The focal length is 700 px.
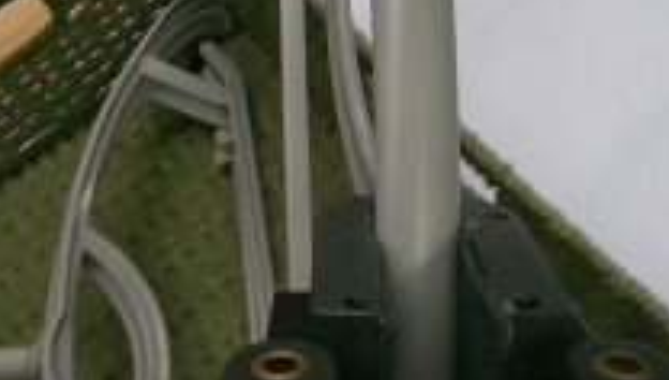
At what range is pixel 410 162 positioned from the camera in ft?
0.318

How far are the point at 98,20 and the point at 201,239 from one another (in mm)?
129

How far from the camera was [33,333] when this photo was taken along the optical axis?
1.170ft

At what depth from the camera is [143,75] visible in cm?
36.3

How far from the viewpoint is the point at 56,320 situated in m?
0.288

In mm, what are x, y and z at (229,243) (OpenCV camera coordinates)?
(-55, 28, 367)

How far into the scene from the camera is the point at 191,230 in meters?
0.373

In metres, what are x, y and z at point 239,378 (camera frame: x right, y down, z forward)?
(-0.010, 0.019, 0.070)

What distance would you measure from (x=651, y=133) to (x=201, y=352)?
0.260 m

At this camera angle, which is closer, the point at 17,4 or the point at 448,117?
the point at 448,117

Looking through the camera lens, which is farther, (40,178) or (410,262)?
(40,178)

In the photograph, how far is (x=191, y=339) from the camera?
347 millimetres

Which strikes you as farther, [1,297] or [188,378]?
[1,297]

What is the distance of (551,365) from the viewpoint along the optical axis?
77mm

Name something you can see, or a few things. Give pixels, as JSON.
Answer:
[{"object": "grey hanger", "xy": [416, 72]}]

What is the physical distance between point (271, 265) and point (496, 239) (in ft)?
0.889

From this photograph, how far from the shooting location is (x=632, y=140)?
0.369 metres

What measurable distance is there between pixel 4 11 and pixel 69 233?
219 mm
